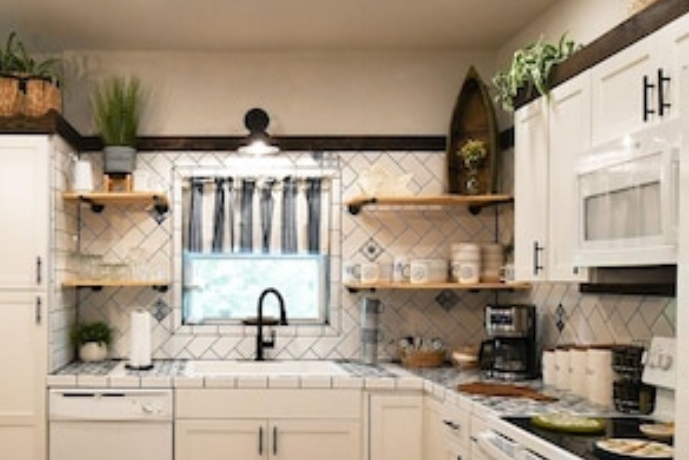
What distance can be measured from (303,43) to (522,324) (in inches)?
77.3

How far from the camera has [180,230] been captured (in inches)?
144

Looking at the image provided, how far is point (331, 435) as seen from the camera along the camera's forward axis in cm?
313

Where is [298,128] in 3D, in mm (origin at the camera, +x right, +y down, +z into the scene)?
(-308, -599, 3838)

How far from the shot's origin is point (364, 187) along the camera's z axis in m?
3.80

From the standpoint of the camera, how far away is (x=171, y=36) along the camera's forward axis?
137 inches

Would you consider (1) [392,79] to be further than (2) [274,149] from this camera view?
Yes

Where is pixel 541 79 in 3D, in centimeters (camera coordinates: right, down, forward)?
(77, -61, 286)

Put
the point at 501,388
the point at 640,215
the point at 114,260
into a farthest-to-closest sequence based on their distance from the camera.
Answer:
1. the point at 114,260
2. the point at 501,388
3. the point at 640,215

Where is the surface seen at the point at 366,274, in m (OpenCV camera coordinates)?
(0.10, 0.28, 3.85)

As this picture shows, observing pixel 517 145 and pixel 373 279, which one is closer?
pixel 517 145

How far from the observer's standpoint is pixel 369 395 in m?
3.20

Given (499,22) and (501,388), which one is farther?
(499,22)

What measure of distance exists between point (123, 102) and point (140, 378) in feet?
5.21

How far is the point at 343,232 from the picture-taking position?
12.7ft

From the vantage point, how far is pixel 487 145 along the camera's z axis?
151 inches

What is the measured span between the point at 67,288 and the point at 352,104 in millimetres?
2015

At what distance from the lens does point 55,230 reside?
9.90ft

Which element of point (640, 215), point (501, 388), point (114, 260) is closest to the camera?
point (640, 215)

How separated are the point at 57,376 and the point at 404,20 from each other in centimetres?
259

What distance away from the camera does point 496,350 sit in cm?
344

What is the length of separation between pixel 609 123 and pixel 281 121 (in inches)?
75.3

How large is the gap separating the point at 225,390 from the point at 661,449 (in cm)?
185
